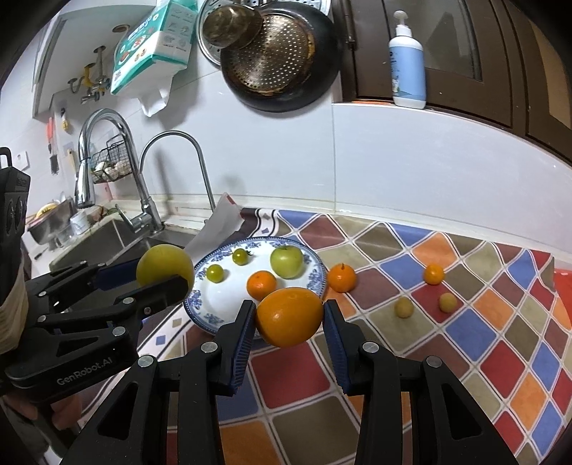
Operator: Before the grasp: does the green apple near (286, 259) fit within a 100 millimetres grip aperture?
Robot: yes
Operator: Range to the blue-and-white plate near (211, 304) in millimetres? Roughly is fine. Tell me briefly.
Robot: 298 millimetres or so.
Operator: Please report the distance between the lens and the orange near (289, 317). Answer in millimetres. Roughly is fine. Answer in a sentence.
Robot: The orange near (289, 317) sits about 106 millimetres away.
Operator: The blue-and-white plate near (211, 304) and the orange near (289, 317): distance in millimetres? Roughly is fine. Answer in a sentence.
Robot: They're about 228 millimetres apart.
